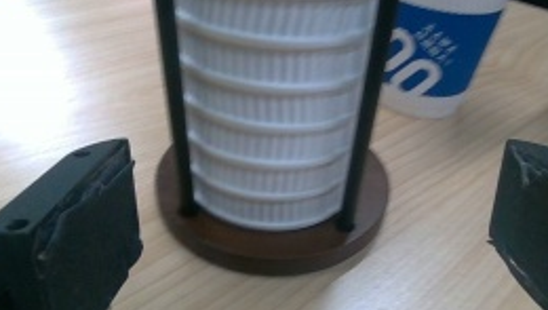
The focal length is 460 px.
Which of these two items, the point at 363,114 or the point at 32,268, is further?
the point at 363,114

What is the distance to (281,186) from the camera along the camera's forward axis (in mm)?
169

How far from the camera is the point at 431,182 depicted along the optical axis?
0.755 ft

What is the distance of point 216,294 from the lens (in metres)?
0.17

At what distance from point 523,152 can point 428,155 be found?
16.1 centimetres

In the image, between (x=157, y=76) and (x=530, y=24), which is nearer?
(x=157, y=76)

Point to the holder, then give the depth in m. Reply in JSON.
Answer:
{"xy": [277, 252], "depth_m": 0.173}

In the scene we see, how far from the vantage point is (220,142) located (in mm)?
164

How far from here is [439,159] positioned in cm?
24.7

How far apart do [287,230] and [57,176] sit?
112 mm

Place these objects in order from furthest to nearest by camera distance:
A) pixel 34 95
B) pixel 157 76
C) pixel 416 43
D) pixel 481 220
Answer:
pixel 157 76 → pixel 34 95 → pixel 416 43 → pixel 481 220

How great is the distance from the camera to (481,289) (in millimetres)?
175

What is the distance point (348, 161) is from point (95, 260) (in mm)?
111

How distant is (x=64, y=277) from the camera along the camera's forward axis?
0.240ft

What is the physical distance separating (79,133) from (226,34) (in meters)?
0.15

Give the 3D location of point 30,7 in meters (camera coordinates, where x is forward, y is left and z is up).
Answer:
(0.407, 0.212, 0.129)

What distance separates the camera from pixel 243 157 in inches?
6.40

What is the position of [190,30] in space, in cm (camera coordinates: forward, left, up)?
(14.6, 2.6, 3.9)
